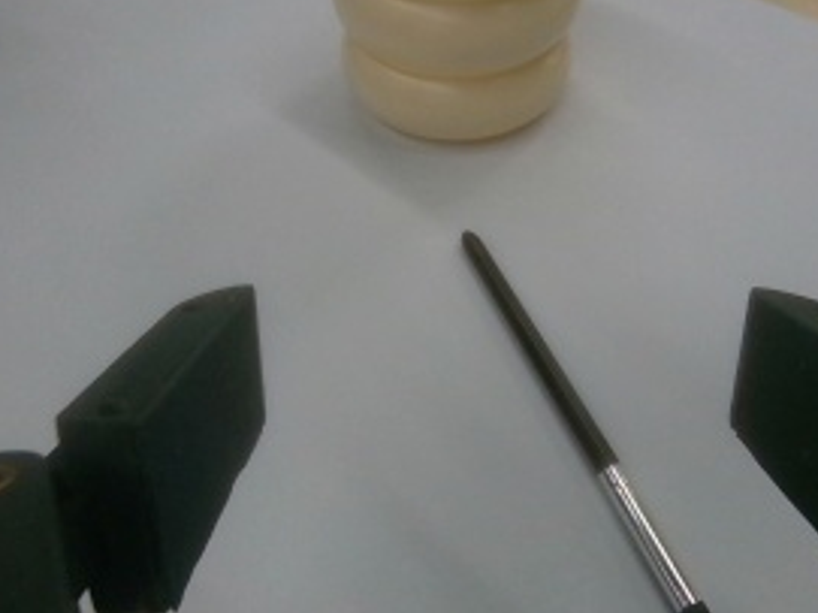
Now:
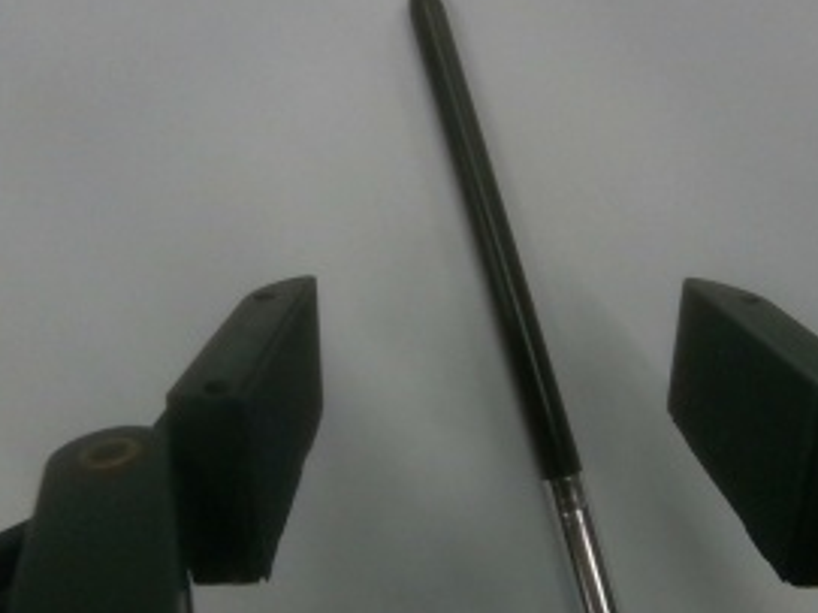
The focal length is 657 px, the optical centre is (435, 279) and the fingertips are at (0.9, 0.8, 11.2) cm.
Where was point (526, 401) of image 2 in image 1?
[554, 399]
